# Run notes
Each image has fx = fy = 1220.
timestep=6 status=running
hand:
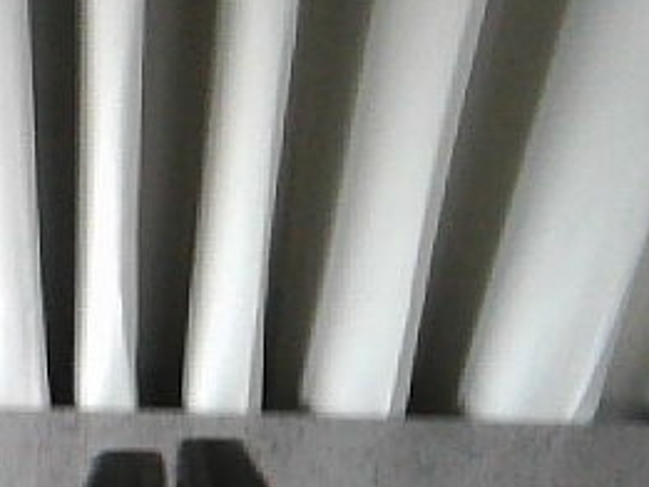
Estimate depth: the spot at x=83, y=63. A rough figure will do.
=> 637 mm
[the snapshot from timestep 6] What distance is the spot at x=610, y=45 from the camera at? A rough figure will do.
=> 645 mm
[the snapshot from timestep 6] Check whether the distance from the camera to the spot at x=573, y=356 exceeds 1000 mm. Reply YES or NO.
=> NO
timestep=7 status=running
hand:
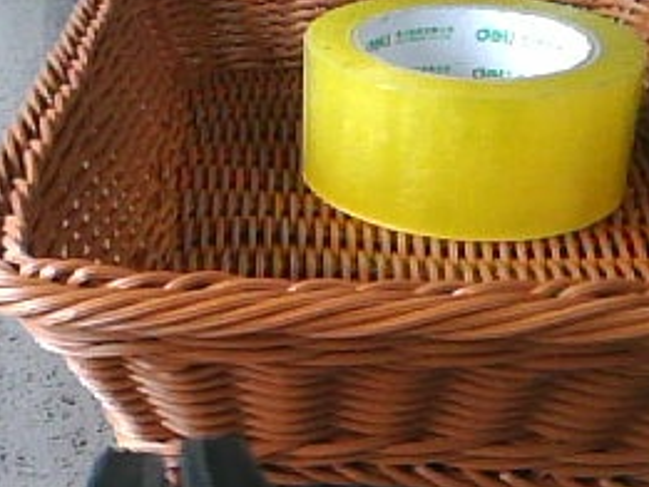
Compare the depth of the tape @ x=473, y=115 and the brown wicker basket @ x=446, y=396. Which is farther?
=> The tape
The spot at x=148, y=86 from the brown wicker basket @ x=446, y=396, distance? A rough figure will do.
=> 231 mm
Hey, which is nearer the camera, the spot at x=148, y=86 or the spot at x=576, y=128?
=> The spot at x=576, y=128
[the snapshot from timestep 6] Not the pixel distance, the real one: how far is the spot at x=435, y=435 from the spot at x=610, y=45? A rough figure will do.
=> 280 mm
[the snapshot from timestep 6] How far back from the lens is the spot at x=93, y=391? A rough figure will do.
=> 771 mm
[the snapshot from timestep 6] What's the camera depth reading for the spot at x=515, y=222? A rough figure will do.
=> 729 mm
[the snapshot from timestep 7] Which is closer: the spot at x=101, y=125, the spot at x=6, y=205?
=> The spot at x=6, y=205
